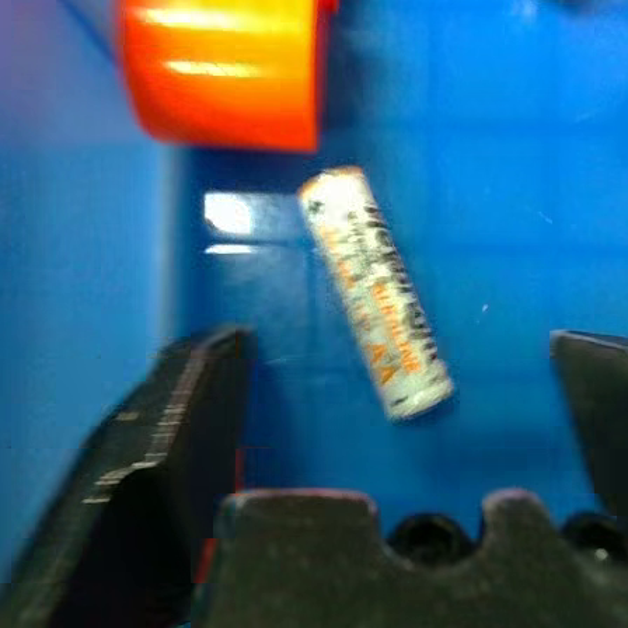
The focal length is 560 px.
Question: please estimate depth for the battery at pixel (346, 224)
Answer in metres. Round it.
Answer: 0.11 metres

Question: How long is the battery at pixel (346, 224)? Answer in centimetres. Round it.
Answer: 5 centimetres

